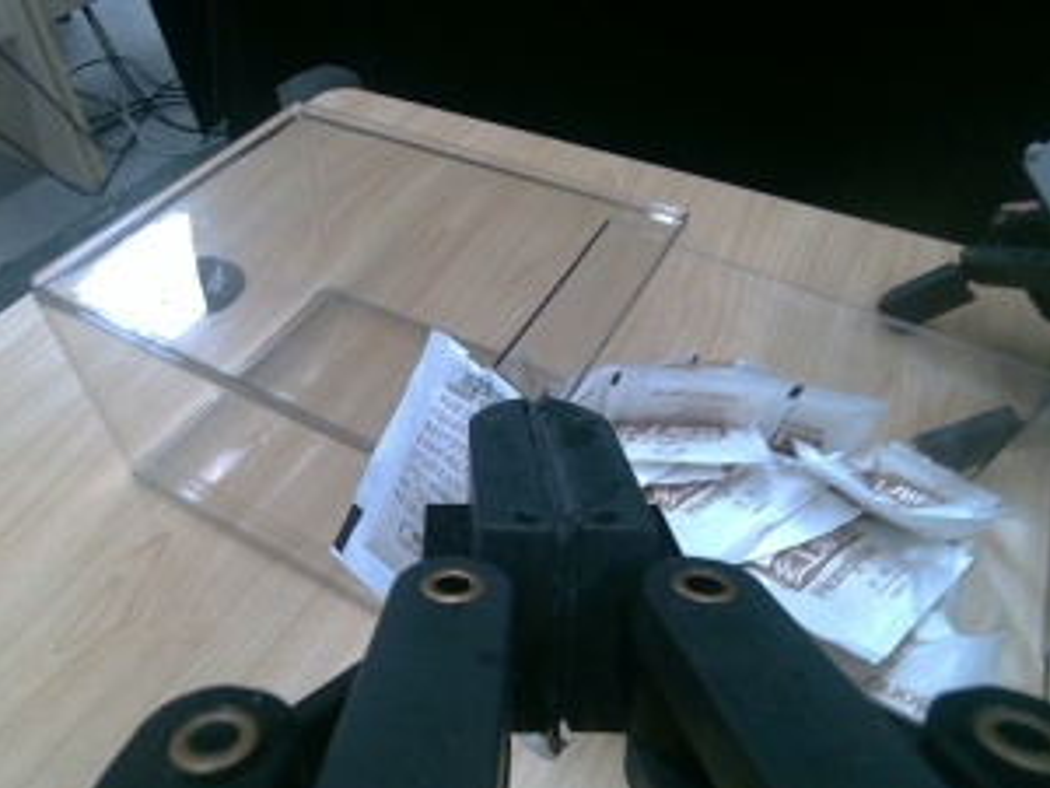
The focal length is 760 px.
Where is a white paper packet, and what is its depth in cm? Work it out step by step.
Position in the image: (425, 460)
Edges: (367, 583), (474, 363)
Size in the image = sqrt((474 - 367)^2 + (583 - 363)^2) = 245 px
Physical size ≈ 4.5 cm
Depth = focal length * physical size / size in the image = 760 * 4.5 / 245 = 14.0 cm
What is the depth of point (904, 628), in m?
0.218
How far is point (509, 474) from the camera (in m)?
0.091
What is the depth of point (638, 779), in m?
0.076
